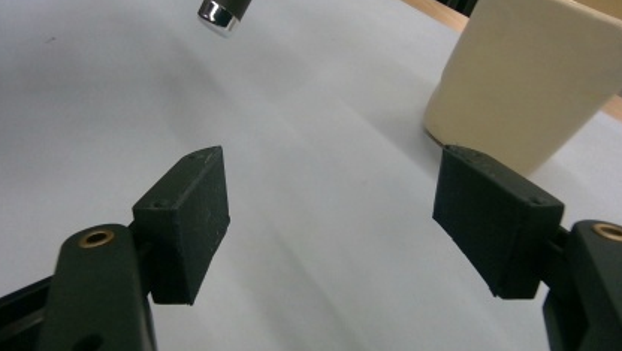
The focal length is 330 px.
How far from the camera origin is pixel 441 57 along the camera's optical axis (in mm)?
328

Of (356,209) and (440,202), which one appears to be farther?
(356,209)

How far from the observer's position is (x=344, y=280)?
16.6 cm

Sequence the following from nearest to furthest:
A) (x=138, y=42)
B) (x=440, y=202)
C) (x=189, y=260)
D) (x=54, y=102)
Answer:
(x=189, y=260)
(x=440, y=202)
(x=54, y=102)
(x=138, y=42)

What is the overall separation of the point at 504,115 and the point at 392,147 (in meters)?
0.072

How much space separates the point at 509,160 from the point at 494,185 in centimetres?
14.7

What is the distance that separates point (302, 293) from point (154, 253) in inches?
3.95

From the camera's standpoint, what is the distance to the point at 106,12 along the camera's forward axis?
29.8 centimetres

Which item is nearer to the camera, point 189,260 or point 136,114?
point 189,260

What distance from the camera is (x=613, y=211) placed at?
0.725ft

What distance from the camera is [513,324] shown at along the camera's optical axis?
162mm

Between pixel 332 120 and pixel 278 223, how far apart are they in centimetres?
9.8

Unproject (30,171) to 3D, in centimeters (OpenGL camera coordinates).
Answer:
(-16.0, 0.3, -18.3)

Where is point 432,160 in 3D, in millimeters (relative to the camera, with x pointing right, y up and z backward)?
(86, 11, -230)

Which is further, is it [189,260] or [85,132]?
[85,132]

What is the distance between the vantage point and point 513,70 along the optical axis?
172mm

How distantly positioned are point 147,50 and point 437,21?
317mm

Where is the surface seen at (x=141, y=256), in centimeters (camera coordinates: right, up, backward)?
(-3.6, -1.7, -6.8)

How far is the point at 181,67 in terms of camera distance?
262mm

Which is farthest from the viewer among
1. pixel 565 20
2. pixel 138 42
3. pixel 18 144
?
pixel 138 42

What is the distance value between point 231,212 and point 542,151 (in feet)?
0.610

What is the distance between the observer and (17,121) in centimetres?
20.4

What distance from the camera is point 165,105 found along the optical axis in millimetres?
232
